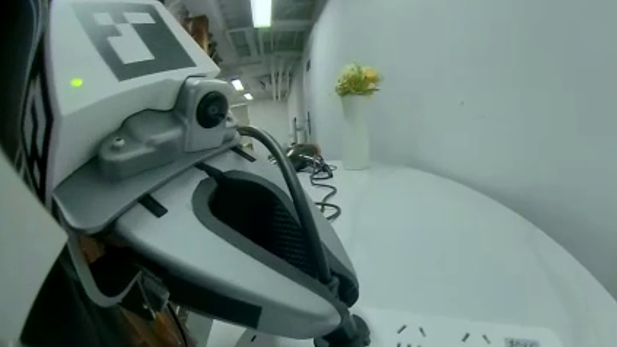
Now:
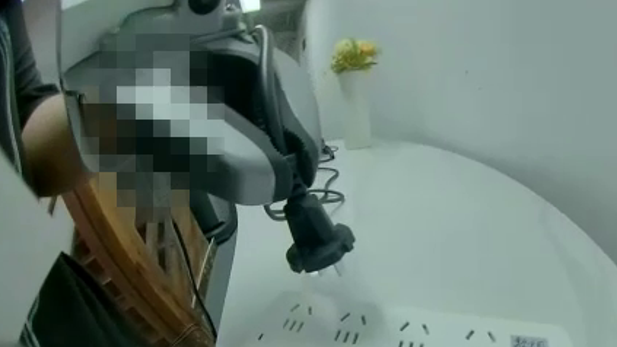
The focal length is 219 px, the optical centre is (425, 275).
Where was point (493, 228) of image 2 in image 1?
[484, 246]
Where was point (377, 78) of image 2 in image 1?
[378, 103]
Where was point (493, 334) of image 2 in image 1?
[488, 337]
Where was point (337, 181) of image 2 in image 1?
[335, 197]
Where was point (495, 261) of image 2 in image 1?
[486, 276]
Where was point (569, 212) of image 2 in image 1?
[555, 235]
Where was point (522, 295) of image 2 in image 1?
[513, 306]
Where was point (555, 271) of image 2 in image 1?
[543, 286]
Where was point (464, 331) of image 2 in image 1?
[460, 334]
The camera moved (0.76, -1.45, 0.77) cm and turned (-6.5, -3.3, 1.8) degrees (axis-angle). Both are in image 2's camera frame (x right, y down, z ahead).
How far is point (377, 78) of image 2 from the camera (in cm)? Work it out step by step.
In image 1: (378, 103)
Lens distortion: too large to triangulate
Depth by eye ≈ 80.2 cm
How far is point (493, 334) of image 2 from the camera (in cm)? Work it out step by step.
In image 1: (488, 337)
Lens distortion: small
Without the rotation = (488, 337) rotated by (6.5, 3.3, -1.8) degrees = (502, 310)
Disparity in y = 310 - 334 = -24 px
Pixels from centre = 310 - 275 = 35 px
Depth = (focal length * move down - pixels from centre * move ahead) / disparity = (219 * (-1.45) - 35 * 0.77) / (-24) = (-317.55 - 26.95) / (-24) = -344.5 / (-24) = 14.4 cm
